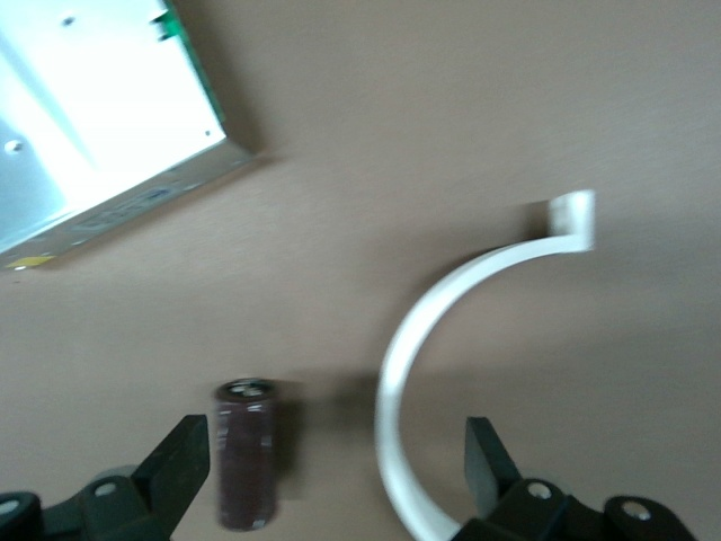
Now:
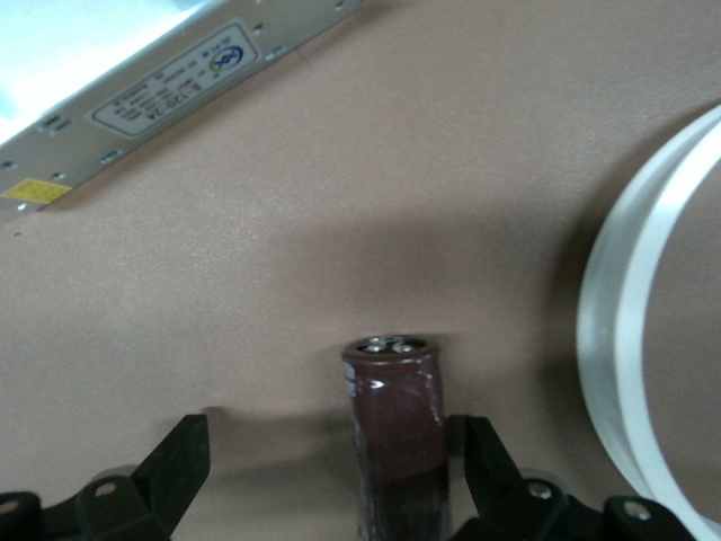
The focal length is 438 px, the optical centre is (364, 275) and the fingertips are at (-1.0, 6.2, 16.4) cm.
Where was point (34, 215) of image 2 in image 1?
[28, 271]
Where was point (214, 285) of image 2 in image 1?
[140, 336]
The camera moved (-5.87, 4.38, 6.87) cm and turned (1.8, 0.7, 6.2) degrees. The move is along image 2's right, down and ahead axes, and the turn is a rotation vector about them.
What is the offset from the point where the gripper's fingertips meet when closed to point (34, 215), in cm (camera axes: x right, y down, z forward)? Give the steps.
Match in image 1: (28, 271)
Lens distortion: small
Without the rotation = (28, 271) rotated by (-1.8, -0.7, -6.2) degrees = (21, 322)
Parallax in y = 322 - 215 = 107 px
Pixels from centre = 322 - 275 = 47 px
Depth = (focal length * move down - pixels from centre * move ahead) / parallax = (438 * 4.38 - 47 * 6.87) / 107 = (1918.44 - 322.89) / 107 = 1595.55 / 107 = 14.9 cm
Right of the camera = (x - centre x) * depth / focal length = (34 - 364) * 14.9 / 438 = -11.2 cm
Down from the camera = (y - centre y) * depth / focal length = (215 - 275) * 14.9 / 438 = -2.0 cm
From the fingertips = (right, down, depth) - fingertips = (-11.2, -2.0, 14.9) - (-1.0, 6.2, 16.4) = (-10.2, -8.2, -1.5) cm
Would the fingertips close on that exact spot? no
